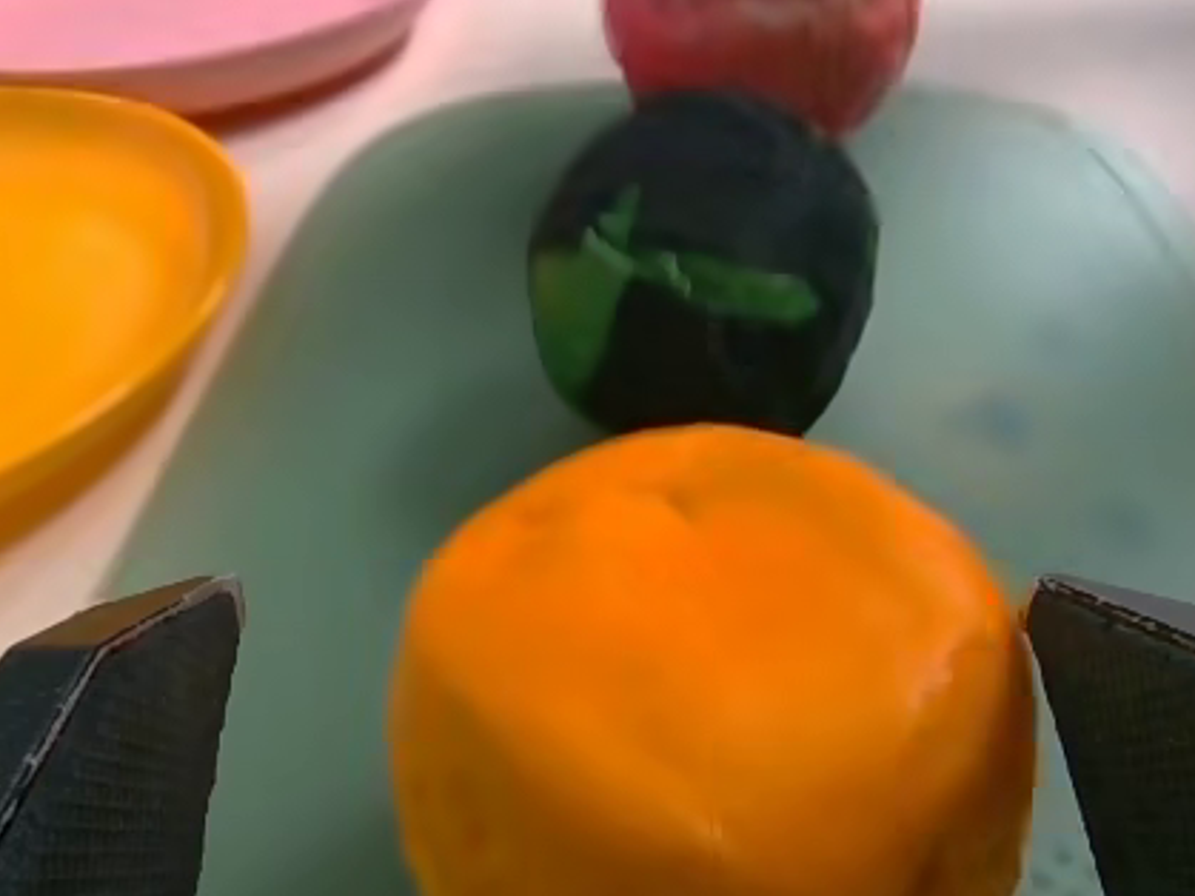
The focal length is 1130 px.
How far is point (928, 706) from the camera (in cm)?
9.4
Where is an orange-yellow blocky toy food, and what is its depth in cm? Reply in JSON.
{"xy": [717, 749], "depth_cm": 9.1}
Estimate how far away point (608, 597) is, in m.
0.104
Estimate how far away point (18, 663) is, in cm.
7.5
